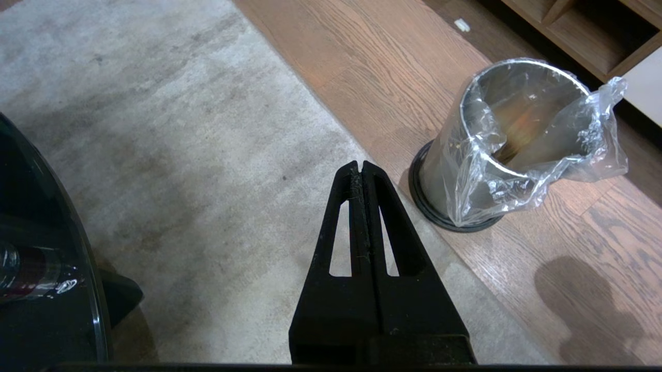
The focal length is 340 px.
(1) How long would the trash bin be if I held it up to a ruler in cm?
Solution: 39.9 cm.
